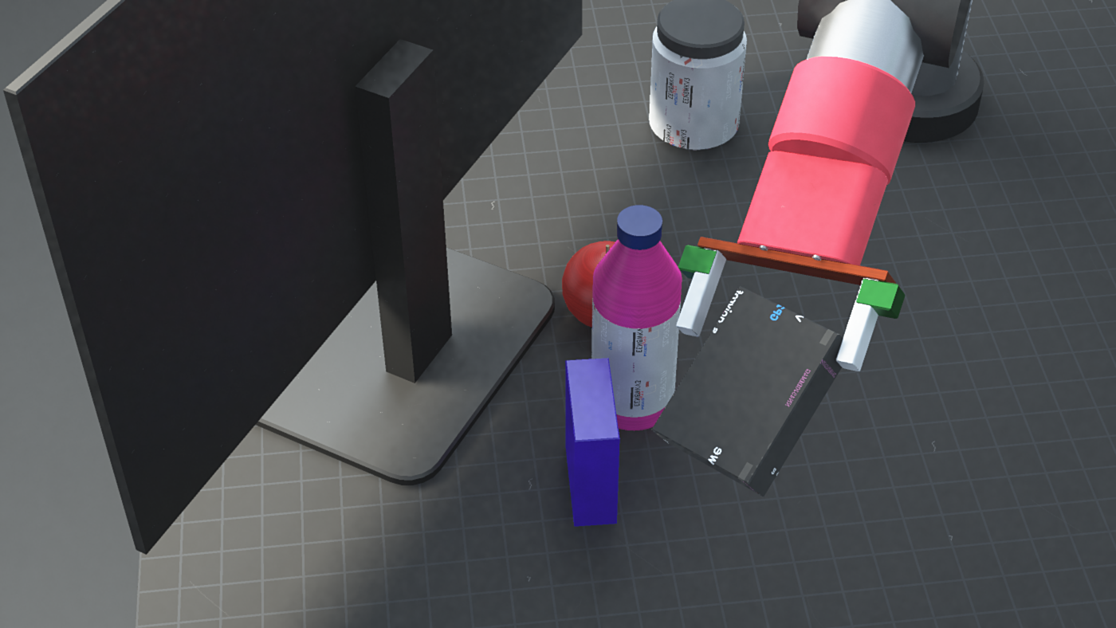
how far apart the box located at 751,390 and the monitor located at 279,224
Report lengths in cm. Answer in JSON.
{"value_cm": 32}

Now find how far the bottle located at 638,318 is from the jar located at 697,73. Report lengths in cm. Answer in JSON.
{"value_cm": 31}

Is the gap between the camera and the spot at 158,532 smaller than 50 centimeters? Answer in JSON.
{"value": false}

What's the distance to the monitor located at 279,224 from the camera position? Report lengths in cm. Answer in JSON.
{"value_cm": 111}

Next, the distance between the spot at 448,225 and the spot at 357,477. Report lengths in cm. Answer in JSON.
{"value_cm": 27}

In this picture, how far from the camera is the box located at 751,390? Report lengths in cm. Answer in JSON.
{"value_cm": 101}

